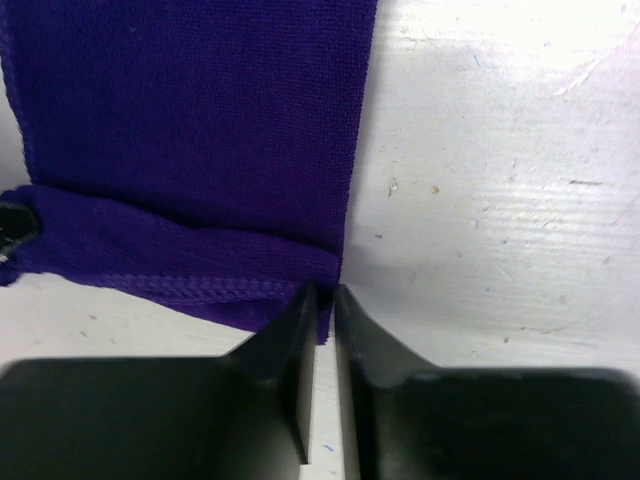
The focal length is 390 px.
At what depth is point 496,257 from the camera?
14.5 cm

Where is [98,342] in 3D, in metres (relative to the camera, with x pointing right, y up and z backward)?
(-0.125, -0.052, -0.212)

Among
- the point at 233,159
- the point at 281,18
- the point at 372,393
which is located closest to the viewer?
the point at 372,393

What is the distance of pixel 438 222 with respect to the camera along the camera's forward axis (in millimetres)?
144

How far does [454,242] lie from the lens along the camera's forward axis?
0.146 metres

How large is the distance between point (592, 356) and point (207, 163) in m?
0.167

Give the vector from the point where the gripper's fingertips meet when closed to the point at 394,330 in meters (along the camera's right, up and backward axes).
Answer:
(0.030, -0.018, -0.017)

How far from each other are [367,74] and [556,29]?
57mm

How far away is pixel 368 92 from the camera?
133 millimetres

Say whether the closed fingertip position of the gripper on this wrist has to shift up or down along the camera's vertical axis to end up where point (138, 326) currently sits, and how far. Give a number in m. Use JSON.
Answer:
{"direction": "down", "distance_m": 0.023}

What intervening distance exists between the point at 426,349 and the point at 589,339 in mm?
61

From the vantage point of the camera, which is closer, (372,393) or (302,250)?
(372,393)

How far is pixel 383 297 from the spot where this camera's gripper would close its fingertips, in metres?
0.027

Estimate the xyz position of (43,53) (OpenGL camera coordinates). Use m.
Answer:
(-0.109, 0.074, -0.149)

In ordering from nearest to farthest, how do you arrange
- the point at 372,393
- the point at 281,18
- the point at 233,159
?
1. the point at 372,393
2. the point at 281,18
3. the point at 233,159

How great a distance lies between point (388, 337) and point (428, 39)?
3.67 inches

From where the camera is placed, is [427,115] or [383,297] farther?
[383,297]

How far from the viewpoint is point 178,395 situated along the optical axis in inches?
1.27

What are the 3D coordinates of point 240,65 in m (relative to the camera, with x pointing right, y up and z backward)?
(-0.030, 0.062, -0.135)

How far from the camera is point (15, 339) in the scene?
228mm

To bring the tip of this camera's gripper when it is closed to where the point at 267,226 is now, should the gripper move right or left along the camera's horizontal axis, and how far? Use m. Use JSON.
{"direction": "left", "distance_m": 0.023}

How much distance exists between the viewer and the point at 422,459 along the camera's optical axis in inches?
1.42

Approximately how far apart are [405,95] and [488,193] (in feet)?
0.145

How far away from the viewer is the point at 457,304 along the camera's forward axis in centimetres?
15.5

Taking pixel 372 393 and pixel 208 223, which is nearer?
pixel 372 393

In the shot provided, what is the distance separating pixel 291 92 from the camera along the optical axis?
13.4 centimetres

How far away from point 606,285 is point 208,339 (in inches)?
6.70
